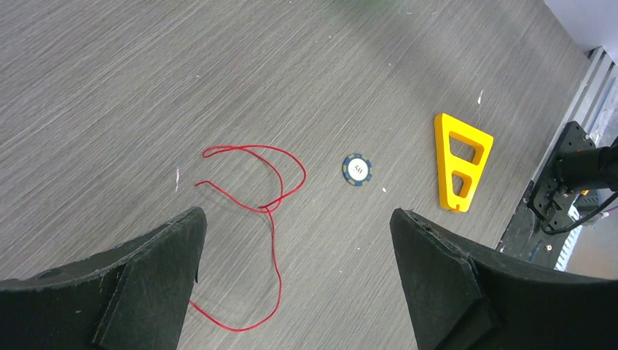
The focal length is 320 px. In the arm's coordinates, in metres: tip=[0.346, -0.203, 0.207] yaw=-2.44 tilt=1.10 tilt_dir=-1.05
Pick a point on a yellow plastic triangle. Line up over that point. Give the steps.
Yellow plastic triangle: at (451, 127)
Going straight down, the gripper lands at: (244, 227)
Offset right in the image: about 0.274 m
Offset up in the image: about 0.137 m
Image right, in the arm's axes = (cos(yaw), sin(yaw)) = (cos(-2.44), sin(-2.44)) = (-0.764, -0.645)
Image up, in the arm's axes = (-sin(yaw), cos(yaw)) = (0.645, -0.764)
Move = offset right * image right + offset up * image up = 0.274 * (-0.764, -0.645) + 0.137 * (0.645, -0.764) = (-0.121, -0.281) m
New position = tip + move = (0.346, -0.203) + (-0.121, -0.281) = (0.225, -0.484) m
Length of the move = sqrt((-0.121)^2 + (-0.281)^2) = 0.306 m
Lined up to begin with (within 0.02 m)? 0.306 >= 0.02, so no
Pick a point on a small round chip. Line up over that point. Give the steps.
Small round chip: at (357, 164)
Going straight down, the gripper lands at: (244, 227)
Offset right in the image: about 0.133 m
Offset up in the image: about 0.077 m
Image right, in the arm's axes = (cos(yaw), sin(yaw)) = (cos(-2.44), sin(-2.44)) = (-0.764, -0.645)
Image up, in the arm's axes = (-sin(yaw), cos(yaw)) = (0.645, -0.764)
Move = offset right * image right + offset up * image up = 0.133 * (-0.764, -0.645) + 0.077 * (0.645, -0.764) = (-0.052, -0.145) m
New position = tip + move = (0.346, -0.203) + (-0.052, -0.145) = (0.294, -0.348) m
Length of the move = sqrt((-0.052)^2 + (-0.145)^2) = 0.154 m
Lined up to begin with (within 0.02 m)? 0.154 >= 0.02, so no
